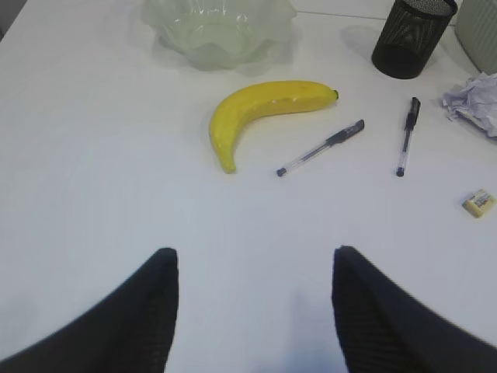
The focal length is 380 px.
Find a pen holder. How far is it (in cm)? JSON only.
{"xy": [416, 23], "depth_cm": 51.6}
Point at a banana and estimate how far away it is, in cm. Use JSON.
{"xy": [293, 96], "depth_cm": 48.0}
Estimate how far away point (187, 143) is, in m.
0.452
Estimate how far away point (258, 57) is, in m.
0.572
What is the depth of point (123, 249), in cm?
36.2
